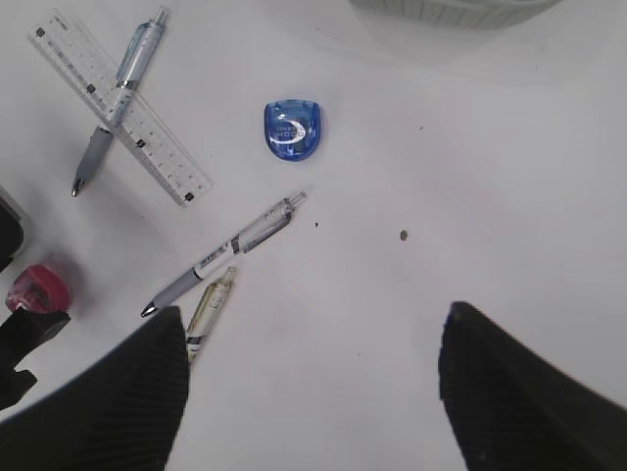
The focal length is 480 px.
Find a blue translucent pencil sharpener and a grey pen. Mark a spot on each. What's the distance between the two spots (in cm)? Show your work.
Blue translucent pencil sharpener: pixel (292, 120), depth ≈ 31.5 cm
Grey pen: pixel (277, 218), depth ≈ 33.2 cm
Gap across the image ≈ 6.5 cm
Depth gap = 33.2 - 31.5 = 1.7 cm
Distance = √(gap across the image² + depth gap²) = √(6.5² + 1.7²) = 6.7 cm
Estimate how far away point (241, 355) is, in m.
0.35
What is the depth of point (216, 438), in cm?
36.3
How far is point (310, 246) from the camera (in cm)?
33.9
